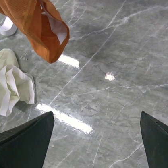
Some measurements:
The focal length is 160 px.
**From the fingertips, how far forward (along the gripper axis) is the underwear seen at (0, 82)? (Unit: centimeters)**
Roughly 19.0 centimeters ahead of the tips.

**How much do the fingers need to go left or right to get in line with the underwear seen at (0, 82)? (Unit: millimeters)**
247 millimeters left to line up with the underwear seen at (0, 82).

